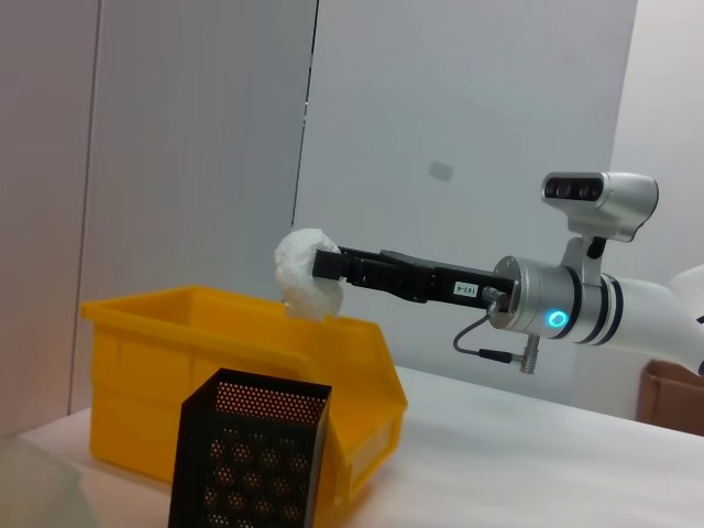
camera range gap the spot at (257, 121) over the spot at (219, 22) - 0.11 metres
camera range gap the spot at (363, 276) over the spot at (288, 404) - 0.11 metres
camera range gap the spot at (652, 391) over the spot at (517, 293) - 1.94 metres
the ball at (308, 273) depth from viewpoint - 0.51 metres
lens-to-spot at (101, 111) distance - 0.57 metres
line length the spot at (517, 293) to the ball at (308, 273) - 0.16 metres
